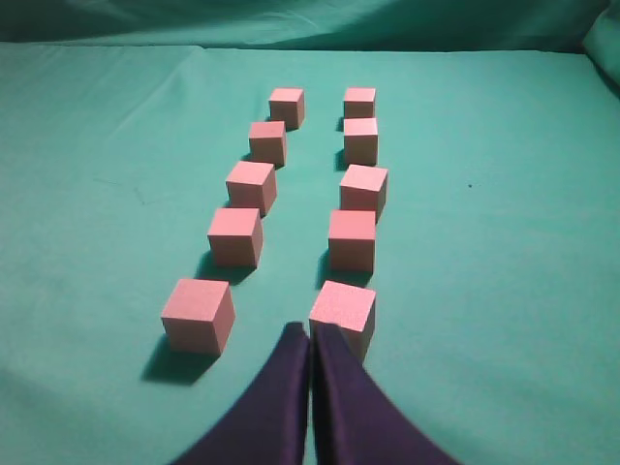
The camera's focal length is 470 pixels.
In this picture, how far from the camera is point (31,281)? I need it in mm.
Its depth is about 317 millimeters.
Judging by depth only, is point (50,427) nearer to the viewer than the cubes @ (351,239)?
Yes.
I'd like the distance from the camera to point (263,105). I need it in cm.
Somewhere near 53.4 centimeters.
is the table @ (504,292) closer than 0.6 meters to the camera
Yes.
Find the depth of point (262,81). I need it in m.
Somewhere near 0.589 meters.
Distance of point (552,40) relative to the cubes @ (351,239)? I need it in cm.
About 51.4 centimeters apart.
